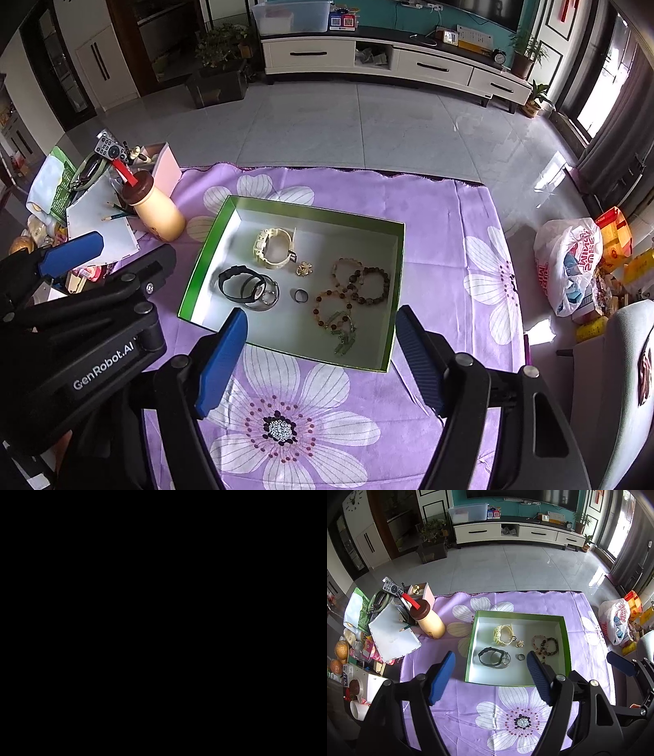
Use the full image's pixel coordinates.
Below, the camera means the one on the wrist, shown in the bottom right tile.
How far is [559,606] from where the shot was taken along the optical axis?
1.489 ft

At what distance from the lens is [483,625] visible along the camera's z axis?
418mm

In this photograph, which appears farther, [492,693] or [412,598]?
[412,598]

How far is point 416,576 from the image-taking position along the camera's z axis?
125.8 cm

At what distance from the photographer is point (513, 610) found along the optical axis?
44.8 cm

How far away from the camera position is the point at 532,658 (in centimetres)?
11.1

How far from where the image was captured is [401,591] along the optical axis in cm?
39.4

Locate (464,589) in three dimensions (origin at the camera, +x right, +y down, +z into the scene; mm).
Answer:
(-237, -278, 1103)

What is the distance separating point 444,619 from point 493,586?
76.5cm

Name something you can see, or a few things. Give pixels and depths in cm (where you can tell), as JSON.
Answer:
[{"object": "green box", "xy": [469, 654], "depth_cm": 31.3}, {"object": "ring", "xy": [521, 657]}, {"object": "purple cloth", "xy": [531, 600], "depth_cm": 47.0}]

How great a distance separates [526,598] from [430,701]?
0.473 m

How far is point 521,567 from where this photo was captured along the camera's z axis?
125.7cm

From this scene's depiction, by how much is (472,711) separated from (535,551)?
179.5cm

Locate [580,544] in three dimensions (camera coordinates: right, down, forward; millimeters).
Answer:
(1493, -1256, 1400)

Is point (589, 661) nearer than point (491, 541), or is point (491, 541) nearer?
point (589, 661)

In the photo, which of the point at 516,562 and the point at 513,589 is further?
the point at 516,562

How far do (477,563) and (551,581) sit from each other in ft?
2.713

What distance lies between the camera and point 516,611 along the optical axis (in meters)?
0.446
